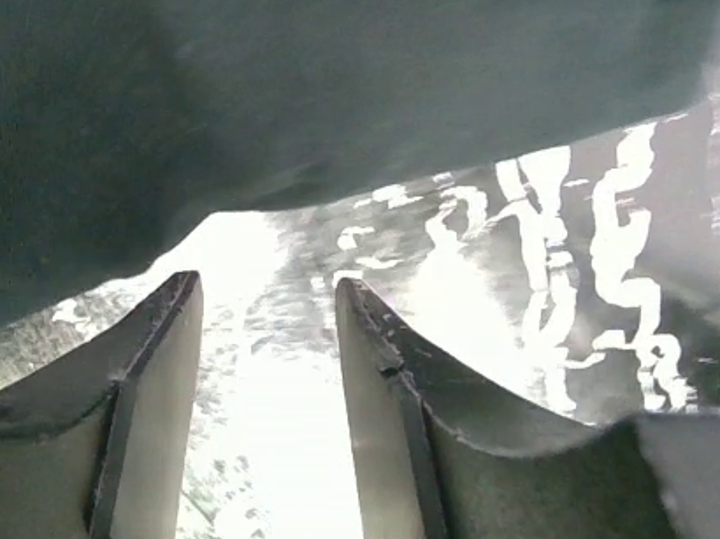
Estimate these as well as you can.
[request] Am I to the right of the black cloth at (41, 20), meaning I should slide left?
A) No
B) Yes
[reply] B
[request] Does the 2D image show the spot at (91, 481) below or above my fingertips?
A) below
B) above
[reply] A
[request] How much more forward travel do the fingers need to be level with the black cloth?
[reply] 17 millimetres
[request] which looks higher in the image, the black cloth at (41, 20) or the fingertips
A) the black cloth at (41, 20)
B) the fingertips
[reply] A
